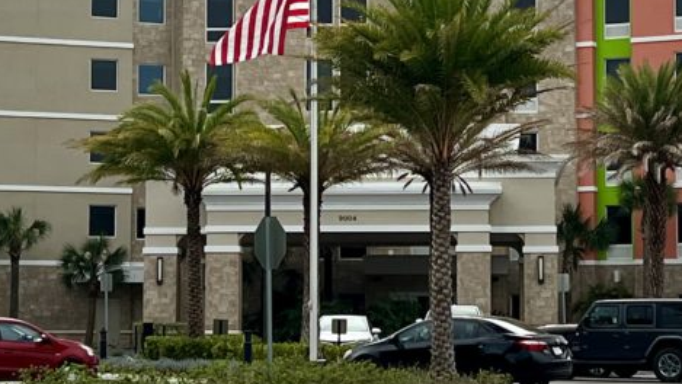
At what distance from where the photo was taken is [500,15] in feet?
108

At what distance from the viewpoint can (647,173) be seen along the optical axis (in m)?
55.4

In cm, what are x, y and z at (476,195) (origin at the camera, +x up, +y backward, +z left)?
(-12, -6148, -452)

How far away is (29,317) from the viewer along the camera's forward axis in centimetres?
6892

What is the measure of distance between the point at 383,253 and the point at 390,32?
36341 mm

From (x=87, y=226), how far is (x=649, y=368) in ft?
115

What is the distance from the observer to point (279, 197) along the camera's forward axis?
62.2 metres

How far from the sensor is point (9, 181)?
227 feet

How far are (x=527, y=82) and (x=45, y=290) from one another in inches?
1516

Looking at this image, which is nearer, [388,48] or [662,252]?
[388,48]

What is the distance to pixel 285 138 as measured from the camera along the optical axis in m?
48.3

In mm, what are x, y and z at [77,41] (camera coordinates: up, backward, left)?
(5705, -69803, 9970)

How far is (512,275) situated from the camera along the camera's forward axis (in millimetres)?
66521

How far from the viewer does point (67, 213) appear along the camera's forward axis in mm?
69740

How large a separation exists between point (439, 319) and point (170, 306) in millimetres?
30926

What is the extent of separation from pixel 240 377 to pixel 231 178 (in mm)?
25328

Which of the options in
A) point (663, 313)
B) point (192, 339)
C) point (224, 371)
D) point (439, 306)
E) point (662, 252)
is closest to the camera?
point (224, 371)

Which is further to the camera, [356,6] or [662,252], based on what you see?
[662,252]

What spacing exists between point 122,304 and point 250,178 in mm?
18895

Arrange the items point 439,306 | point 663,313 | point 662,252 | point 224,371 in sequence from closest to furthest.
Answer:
1. point 224,371
2. point 439,306
3. point 663,313
4. point 662,252

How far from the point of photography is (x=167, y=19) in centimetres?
7106

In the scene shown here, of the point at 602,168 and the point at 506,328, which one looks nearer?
the point at 506,328

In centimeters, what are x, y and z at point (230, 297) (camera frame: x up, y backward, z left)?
(-351, -6157, 368)
